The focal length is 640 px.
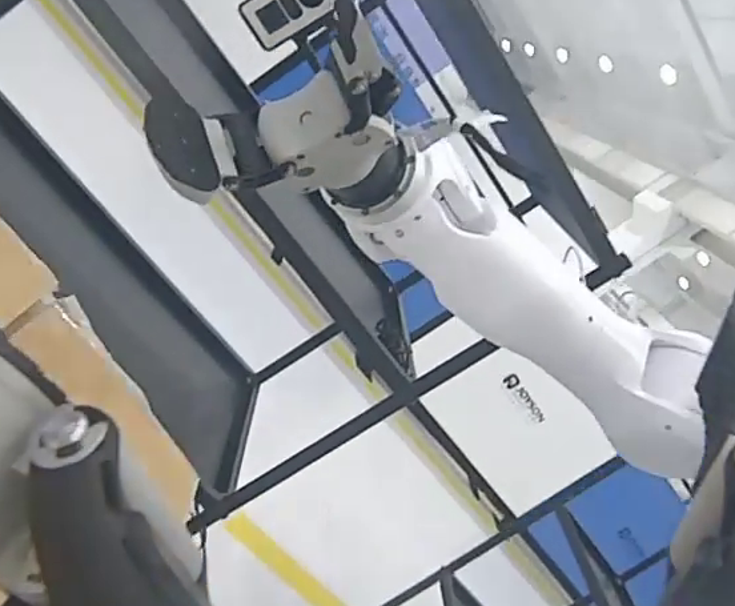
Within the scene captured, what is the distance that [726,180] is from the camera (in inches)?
226.55

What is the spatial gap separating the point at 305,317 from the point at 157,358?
2.149 m

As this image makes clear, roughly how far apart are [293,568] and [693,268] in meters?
5.233

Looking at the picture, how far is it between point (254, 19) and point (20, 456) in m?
0.369

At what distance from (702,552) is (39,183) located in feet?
3.912

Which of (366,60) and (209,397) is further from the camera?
(209,397)

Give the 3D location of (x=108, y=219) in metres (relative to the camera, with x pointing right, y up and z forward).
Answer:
(-0.462, 0.151, 1.173)

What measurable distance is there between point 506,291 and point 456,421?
3.085m

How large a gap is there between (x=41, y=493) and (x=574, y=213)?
0.797m

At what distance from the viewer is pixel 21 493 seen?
8.8 cm

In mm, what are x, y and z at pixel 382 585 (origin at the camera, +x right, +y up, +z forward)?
(55, -976, 2273)

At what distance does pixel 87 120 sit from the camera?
242.3 cm

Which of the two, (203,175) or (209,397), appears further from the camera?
(209,397)

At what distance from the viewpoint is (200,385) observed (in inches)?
45.56

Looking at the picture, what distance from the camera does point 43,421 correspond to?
89 mm

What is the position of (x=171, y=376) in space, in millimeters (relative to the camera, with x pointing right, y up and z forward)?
(-324, -120, 1101)

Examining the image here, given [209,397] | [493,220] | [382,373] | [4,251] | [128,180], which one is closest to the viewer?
[4,251]

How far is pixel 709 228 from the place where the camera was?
5.620 m

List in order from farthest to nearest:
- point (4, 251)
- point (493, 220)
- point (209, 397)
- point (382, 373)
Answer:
point (209, 397) → point (382, 373) → point (493, 220) → point (4, 251)

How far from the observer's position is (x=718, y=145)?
5.770 m

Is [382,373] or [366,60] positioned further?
[382,373]

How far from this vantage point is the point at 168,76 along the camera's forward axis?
2.390 feet

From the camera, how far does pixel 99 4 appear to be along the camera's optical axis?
688 millimetres
